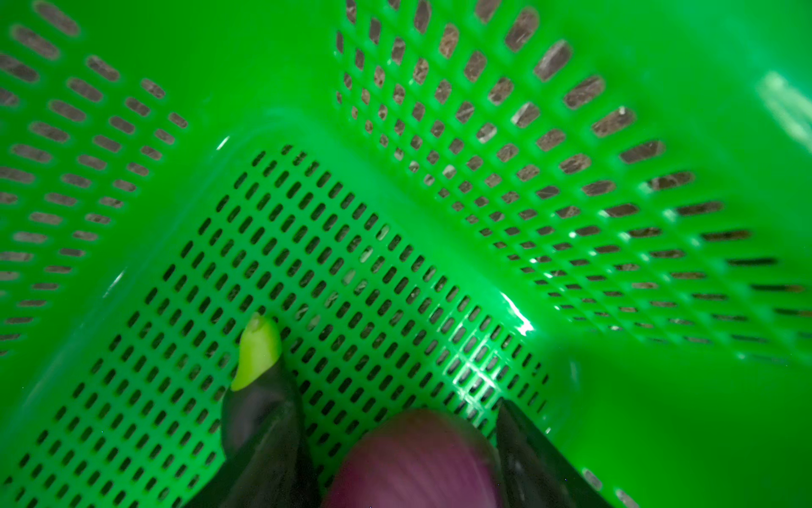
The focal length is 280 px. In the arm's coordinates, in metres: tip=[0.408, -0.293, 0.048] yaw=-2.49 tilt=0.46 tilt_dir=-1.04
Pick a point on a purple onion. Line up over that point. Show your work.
Purple onion: pixel (418, 462)
Spot straight below the gripper: (388, 378)
Error right in the picture: about 0.008 m
Error up in the picture: about -0.010 m
Picture right, in the arm's axes = (cos(yaw), sin(yaw)) = (cos(-2.49), sin(-2.49)) = (-0.795, -0.606)
Picture up, in the arm's axes = (-sin(yaw), cos(yaw)) = (0.606, -0.795)
Move = error right * picture right + error up * picture up = 0.008 * (-0.795, -0.606) + (-0.010) * (0.606, -0.795) = (-0.012, 0.003) m
Goal = tip + move = (0.408, -0.293) + (-0.012, 0.003) = (0.396, -0.290) m
Length of the move = sqrt((-0.012)^2 + 0.003^2) = 0.012 m
Lined up to begin with (within 0.02 m)? 0.012 < 0.02, so yes
